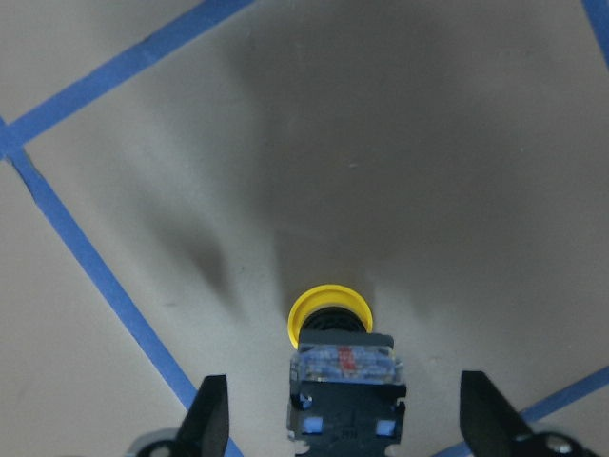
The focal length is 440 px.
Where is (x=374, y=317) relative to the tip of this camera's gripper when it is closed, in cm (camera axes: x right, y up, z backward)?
(1.9, 1.6, -4.8)

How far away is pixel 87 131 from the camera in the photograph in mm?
185

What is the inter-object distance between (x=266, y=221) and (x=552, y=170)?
12.9 cm

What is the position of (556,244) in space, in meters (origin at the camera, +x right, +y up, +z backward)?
(0.115, -0.006, -0.203)

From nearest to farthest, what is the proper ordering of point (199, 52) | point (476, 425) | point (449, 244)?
point (476, 425)
point (199, 52)
point (449, 244)

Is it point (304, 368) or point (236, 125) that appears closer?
point (304, 368)

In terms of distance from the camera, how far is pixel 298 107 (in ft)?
0.610

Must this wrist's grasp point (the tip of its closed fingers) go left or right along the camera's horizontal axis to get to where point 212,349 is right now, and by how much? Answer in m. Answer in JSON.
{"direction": "left", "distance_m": 0.057}

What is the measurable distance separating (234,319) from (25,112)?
0.125 metres

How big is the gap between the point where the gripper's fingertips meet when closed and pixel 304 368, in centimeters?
2.7

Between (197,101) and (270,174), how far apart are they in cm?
4.3

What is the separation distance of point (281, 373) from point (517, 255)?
0.124 m

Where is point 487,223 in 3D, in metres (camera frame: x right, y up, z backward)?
(0.082, 0.003, -0.200)

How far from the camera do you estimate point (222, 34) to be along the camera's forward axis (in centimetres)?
17.9

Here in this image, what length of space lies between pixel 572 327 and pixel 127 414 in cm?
22.0

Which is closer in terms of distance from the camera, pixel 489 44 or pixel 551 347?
pixel 489 44

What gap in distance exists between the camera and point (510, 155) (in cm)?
19.3

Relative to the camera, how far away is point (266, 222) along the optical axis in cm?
19.6

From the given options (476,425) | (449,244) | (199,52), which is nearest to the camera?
(476,425)

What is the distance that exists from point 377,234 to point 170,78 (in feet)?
0.362

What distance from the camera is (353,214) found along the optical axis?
197 millimetres

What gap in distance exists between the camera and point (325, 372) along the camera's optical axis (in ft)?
0.456

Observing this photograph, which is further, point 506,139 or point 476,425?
point 506,139

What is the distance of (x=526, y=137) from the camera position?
0.630 feet

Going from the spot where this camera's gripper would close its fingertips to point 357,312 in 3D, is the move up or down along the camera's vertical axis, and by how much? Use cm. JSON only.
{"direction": "up", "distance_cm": 2.1}

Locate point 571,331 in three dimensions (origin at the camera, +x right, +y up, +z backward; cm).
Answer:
(12.8, -4.9, -21.3)

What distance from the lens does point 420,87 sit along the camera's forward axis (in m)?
0.186
